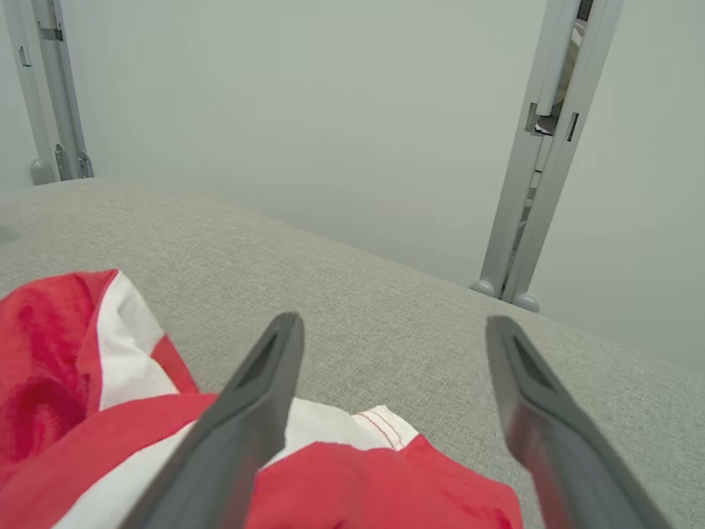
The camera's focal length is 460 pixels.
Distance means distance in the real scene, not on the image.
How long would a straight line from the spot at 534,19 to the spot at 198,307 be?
20.2 inches
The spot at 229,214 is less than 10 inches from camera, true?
no
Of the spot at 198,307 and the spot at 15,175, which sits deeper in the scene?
the spot at 15,175
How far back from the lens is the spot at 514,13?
22.3 inches
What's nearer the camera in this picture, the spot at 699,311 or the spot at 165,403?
the spot at 165,403
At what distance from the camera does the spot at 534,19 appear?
21.9 inches
